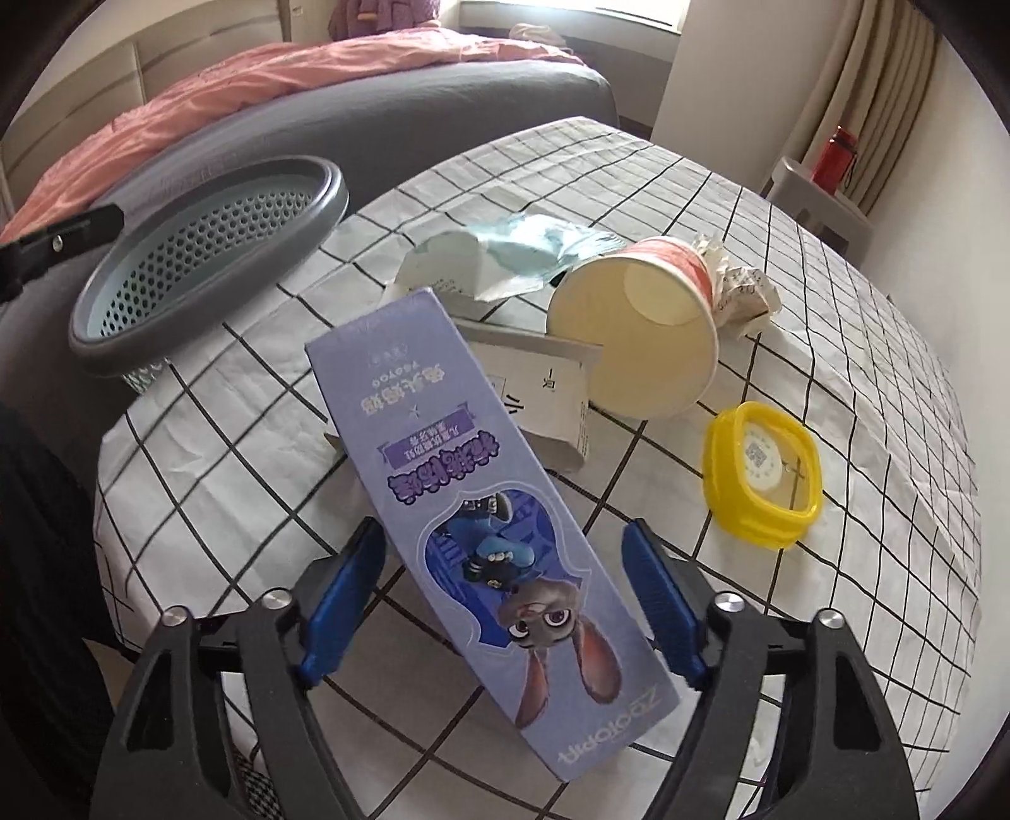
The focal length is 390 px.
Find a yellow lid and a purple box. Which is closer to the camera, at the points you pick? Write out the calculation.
Yellow lid: at (762, 462), depth ≈ 15.3 cm
Purple box: at (468, 505), depth ≈ 9.4 cm
Comparison: 9.4 < 15.3
Closer: purple box
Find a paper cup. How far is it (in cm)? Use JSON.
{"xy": [643, 300], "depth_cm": 13.0}
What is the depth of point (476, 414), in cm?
10.1
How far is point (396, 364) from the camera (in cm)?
10.3
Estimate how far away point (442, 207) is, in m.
0.239
